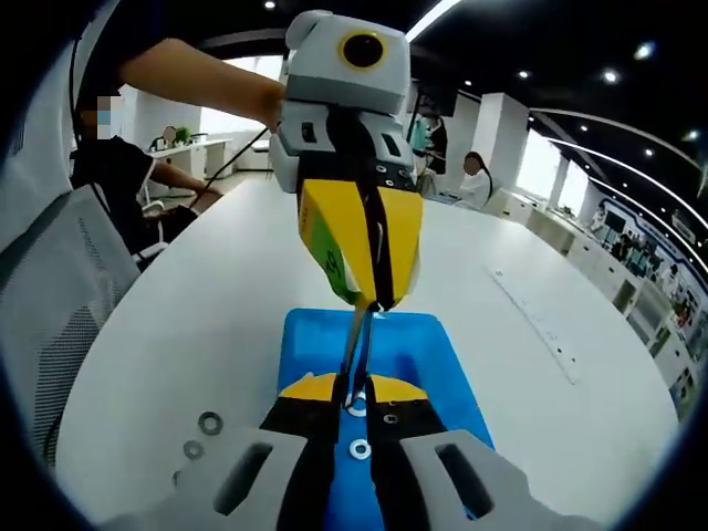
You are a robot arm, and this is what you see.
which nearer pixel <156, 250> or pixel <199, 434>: pixel <199, 434>
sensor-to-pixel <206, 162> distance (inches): 121.2
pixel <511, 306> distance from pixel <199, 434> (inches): 16.6
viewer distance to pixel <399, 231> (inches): 3.6
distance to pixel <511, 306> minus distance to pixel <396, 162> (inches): 8.0
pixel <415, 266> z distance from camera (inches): 3.5
